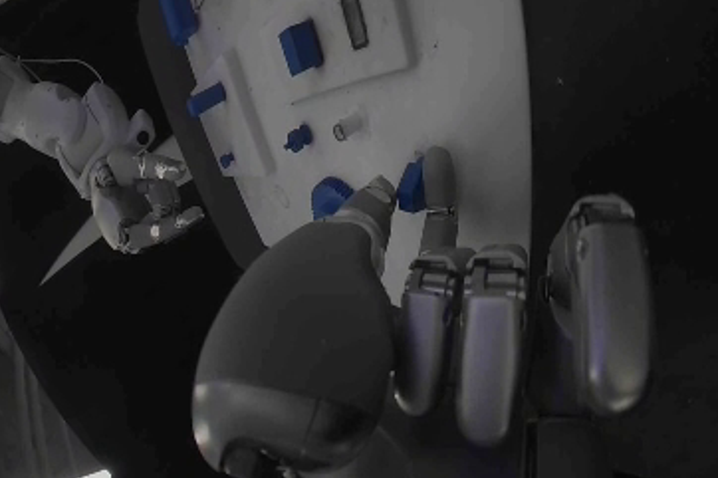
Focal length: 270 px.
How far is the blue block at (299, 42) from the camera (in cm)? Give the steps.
Physical span: about 2.0 cm
Endpoints: (294, 26), (308, 68)
Apparent span = sqrt((308 - 294)^2 + (68 - 26)^2) = 44 px
Distance = focal length * physical span / apparent span = 270 * 2.0 / 44 = 12.3 cm
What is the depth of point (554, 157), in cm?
10.5
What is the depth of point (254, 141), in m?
0.233
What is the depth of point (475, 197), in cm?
13.5
